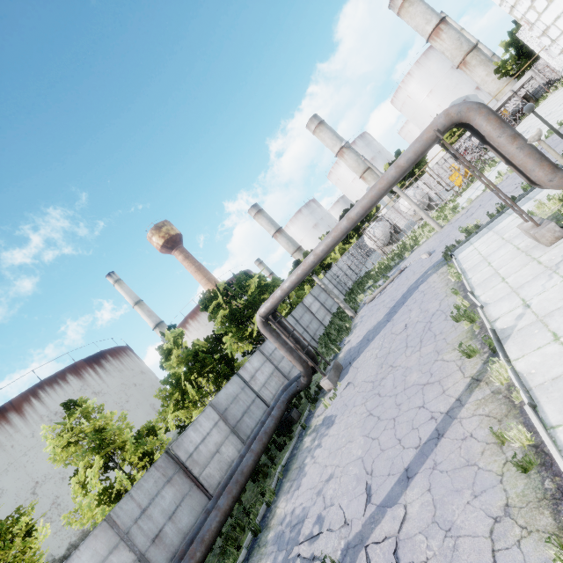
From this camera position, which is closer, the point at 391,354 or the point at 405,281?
the point at 391,354

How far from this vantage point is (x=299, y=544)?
7.12 m

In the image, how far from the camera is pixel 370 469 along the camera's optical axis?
23.8 ft

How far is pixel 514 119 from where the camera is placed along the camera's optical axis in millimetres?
37875

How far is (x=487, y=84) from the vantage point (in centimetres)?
7225

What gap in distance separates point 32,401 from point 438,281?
79280mm

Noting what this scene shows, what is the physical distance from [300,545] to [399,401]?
4.58 m

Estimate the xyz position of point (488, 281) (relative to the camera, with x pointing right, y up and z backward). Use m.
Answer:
(7.41, -0.02, -10.07)

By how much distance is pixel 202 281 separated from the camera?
236 ft

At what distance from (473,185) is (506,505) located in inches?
1162

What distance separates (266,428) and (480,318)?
9.73 metres

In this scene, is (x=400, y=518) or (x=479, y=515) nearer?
(x=479, y=515)

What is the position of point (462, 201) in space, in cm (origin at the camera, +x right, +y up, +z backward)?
(1597, 703, -2488)

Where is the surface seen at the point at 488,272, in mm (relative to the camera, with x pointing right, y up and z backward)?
(7837, 349, -10648)

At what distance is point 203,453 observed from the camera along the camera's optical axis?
1324cm

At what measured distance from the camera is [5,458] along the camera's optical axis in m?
53.8

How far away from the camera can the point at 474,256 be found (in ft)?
42.4

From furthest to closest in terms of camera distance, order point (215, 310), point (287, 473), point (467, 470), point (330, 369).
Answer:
point (215, 310) → point (330, 369) → point (287, 473) → point (467, 470)

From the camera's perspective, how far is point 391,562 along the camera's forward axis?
4859 millimetres

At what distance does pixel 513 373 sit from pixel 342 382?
8.38 m

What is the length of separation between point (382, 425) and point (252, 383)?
425 inches

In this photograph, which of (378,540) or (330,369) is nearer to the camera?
(378,540)

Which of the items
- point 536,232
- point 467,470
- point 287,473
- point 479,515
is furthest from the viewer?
point 287,473
